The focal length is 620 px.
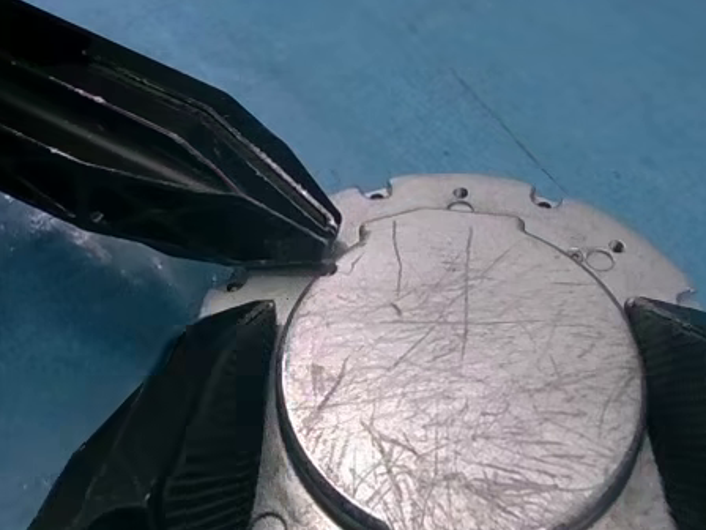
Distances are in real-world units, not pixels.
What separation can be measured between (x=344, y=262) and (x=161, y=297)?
0.070 meters

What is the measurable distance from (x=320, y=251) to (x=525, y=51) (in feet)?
0.507

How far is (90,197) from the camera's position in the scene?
109mm

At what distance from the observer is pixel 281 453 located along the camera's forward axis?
9.1 centimetres

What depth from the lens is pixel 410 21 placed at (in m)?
0.234

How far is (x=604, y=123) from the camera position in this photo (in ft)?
0.657

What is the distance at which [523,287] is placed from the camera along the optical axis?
0.102 metres

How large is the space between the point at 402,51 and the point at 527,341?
155 millimetres

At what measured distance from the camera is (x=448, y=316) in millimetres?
100

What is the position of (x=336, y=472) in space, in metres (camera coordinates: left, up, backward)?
(0.002, -0.028, -0.084)

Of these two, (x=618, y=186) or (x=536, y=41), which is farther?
(x=536, y=41)

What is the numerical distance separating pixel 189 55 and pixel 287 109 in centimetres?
4.7

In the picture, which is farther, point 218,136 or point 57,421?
point 57,421

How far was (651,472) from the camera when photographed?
0.086m

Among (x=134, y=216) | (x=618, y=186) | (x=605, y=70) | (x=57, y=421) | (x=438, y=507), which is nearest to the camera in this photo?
(x=438, y=507)

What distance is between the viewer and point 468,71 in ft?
0.709

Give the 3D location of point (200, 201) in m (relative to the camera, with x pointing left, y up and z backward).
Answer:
(0.026, 0.011, -0.107)

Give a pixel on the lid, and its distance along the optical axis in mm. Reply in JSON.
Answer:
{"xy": [457, 376], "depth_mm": 93}
